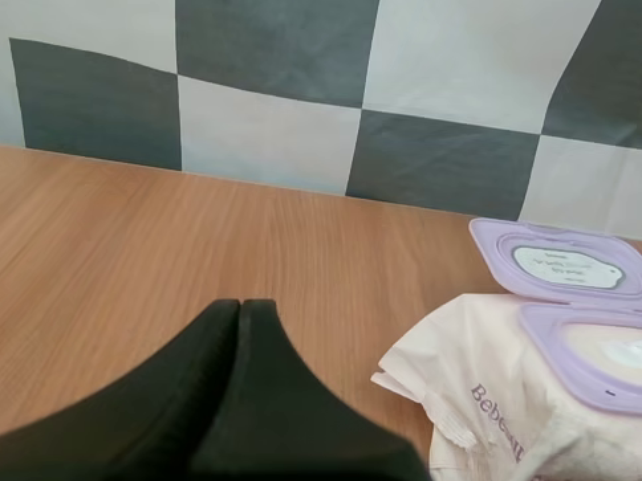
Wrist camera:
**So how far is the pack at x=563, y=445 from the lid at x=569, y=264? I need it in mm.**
136 millimetres

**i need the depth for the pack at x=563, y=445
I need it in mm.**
188 millimetres

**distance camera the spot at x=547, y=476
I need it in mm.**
192 millimetres

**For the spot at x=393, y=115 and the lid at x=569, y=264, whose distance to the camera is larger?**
the spot at x=393, y=115

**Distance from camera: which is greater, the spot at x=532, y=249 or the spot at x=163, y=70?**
the spot at x=163, y=70

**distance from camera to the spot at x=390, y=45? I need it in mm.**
402 millimetres

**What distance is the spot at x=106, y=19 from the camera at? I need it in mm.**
396 millimetres

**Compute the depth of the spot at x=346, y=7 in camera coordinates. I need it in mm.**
388 millimetres

